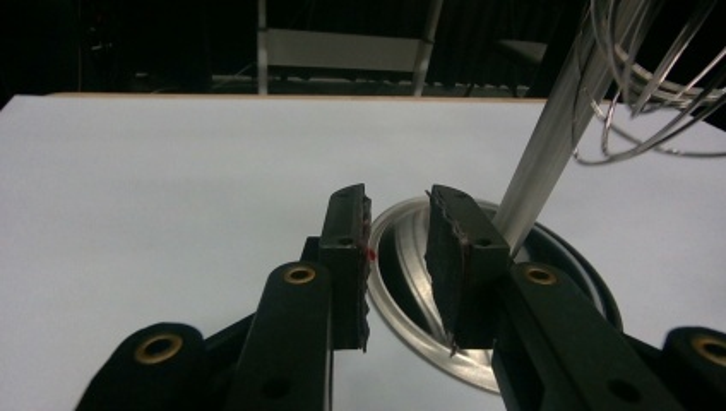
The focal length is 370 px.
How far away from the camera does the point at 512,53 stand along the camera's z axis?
163.9 centimetres

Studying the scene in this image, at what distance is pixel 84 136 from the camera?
272mm

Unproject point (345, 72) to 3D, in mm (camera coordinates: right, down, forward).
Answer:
(-97, -715, 1990)

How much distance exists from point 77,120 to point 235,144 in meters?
0.12

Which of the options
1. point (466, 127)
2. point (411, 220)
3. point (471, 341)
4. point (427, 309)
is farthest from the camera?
point (466, 127)

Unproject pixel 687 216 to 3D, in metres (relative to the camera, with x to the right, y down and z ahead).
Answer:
(0.269, 0.009, 0.306)

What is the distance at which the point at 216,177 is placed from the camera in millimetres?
256

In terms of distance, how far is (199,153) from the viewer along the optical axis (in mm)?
276

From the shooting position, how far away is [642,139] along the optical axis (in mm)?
436

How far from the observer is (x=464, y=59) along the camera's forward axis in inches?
81.12

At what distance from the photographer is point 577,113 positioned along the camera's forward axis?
6.07 inches

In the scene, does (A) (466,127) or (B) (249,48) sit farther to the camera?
(B) (249,48)

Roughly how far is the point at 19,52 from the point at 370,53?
3.984ft

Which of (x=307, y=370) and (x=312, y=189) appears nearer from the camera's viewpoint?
(x=307, y=370)

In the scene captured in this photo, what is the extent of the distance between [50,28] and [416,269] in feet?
4.43

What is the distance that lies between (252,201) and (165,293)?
0.268ft

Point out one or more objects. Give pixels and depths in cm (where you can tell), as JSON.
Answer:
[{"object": "whisk wires", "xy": [651, 95]}, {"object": "pole", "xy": [550, 139], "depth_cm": 16.3}]

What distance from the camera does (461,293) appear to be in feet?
0.26
